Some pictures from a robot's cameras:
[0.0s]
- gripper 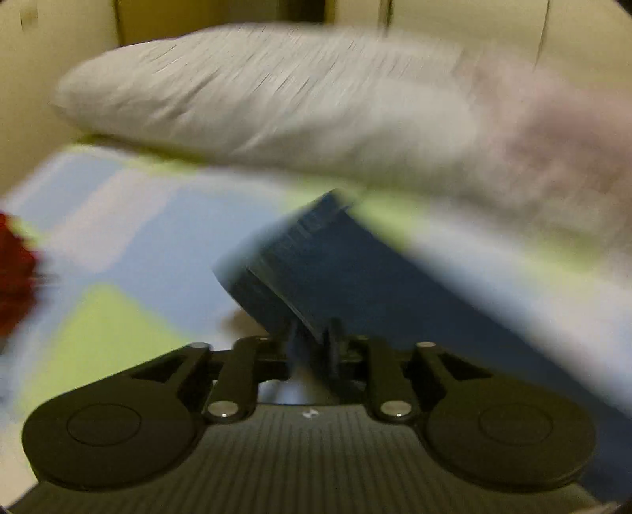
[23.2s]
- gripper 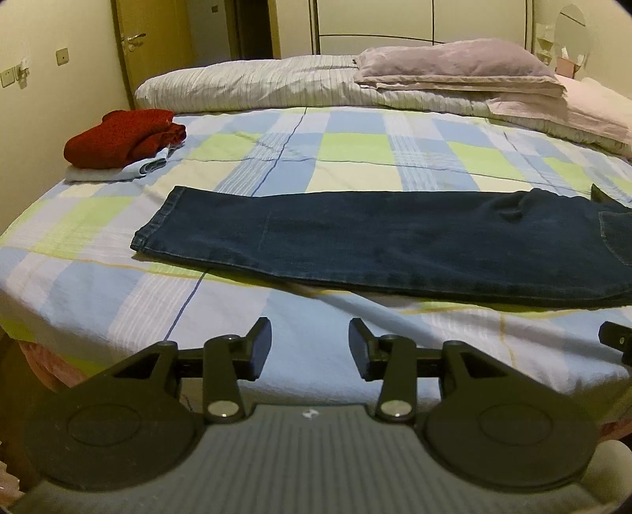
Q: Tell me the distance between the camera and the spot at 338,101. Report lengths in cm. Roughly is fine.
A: 80
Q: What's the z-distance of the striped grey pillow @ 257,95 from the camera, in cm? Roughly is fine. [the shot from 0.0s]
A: 33
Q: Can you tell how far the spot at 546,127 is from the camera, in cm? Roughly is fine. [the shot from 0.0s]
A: 23
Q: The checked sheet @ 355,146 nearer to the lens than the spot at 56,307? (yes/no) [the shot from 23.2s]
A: No
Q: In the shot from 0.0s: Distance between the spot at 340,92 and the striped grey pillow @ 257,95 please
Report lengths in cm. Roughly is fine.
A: 11
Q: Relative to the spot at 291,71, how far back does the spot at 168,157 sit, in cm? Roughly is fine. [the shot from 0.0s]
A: 9
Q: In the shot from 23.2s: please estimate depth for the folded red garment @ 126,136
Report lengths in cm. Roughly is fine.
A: 54
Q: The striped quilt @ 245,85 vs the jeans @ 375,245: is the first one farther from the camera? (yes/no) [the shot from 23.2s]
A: Yes
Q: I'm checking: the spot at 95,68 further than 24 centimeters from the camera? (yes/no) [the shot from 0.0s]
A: Yes
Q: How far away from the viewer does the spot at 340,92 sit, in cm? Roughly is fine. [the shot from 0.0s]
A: 31
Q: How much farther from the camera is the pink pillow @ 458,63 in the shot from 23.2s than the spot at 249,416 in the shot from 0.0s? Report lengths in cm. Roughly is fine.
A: 63
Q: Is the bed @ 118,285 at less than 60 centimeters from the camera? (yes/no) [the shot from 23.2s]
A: Yes
